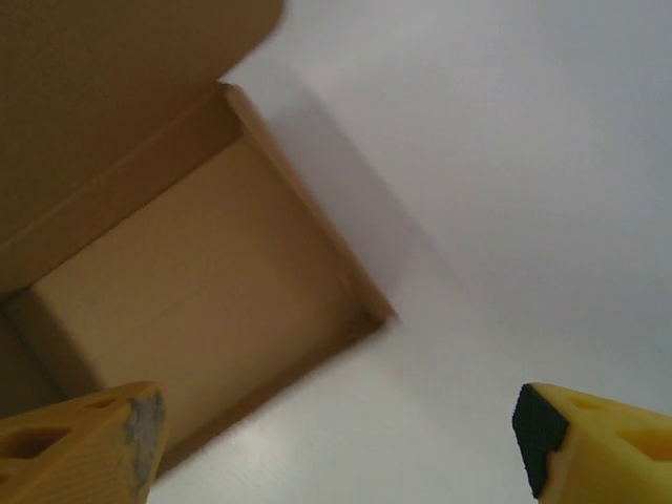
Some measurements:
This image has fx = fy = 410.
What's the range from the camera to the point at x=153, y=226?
187 millimetres
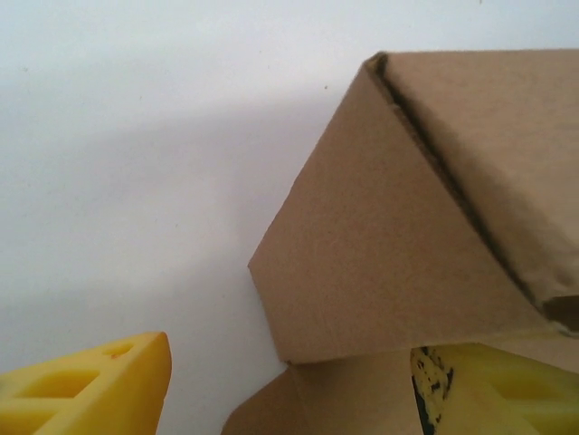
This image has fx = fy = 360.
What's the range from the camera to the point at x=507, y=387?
66 millimetres
